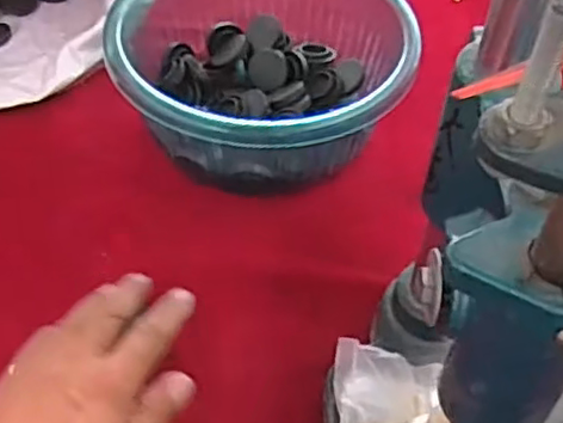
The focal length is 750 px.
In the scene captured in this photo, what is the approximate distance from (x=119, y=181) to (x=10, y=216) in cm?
7.6

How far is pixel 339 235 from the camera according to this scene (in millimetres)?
502

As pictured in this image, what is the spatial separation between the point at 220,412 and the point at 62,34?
0.381m

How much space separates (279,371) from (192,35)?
0.299m

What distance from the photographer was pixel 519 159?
0.197 metres

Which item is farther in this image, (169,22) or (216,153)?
(169,22)

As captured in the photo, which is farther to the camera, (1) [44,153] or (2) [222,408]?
(1) [44,153]

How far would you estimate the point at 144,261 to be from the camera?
0.488 m

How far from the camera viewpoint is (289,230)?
0.510 m

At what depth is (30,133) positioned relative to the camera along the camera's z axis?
1.815ft

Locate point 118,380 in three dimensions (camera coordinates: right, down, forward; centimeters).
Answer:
(-8.4, 8.7, 38.4)

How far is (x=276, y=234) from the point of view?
50.7 cm

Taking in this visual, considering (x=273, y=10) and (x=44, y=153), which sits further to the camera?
(x=273, y=10)

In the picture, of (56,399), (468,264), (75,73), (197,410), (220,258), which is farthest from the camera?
(75,73)

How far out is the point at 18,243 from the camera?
48.8 centimetres

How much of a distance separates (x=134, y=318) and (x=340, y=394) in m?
0.122

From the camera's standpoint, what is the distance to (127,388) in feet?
1.258

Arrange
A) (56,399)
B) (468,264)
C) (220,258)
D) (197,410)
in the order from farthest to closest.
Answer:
(220,258)
(197,410)
(56,399)
(468,264)

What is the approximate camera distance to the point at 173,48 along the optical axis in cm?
59.6

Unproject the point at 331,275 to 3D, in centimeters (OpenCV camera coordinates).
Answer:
(3.2, 4.1, 48.2)

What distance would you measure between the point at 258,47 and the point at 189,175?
0.136 metres

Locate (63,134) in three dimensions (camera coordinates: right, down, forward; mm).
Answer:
(-159, -56, 551)

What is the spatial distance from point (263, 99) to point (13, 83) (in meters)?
0.197
